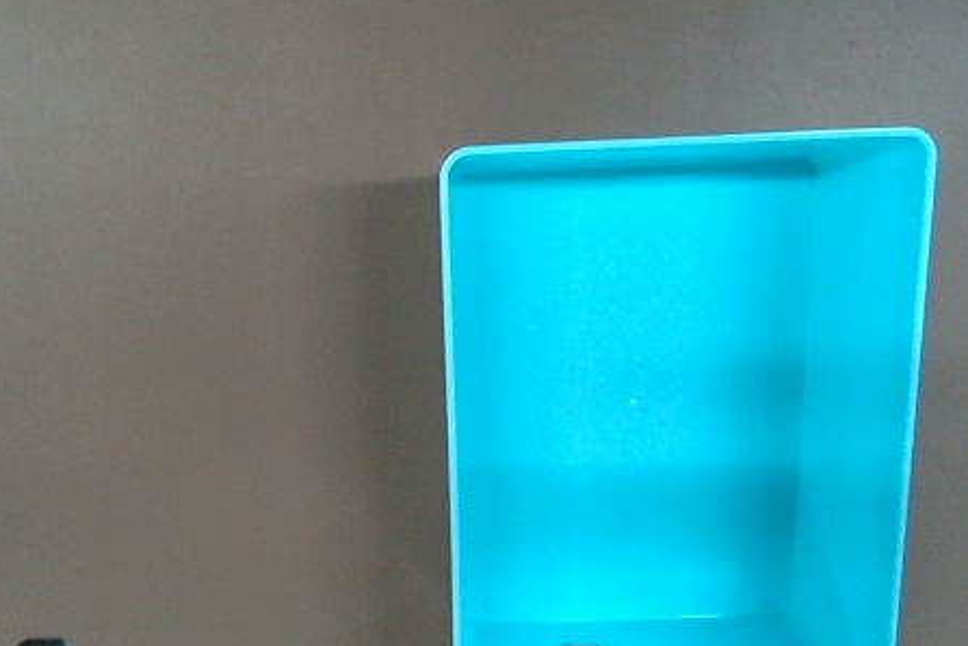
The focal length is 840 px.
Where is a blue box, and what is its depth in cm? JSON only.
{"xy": [685, 321], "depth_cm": 51.9}
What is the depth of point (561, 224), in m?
0.510
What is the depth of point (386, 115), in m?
0.503
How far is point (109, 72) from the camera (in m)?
0.503
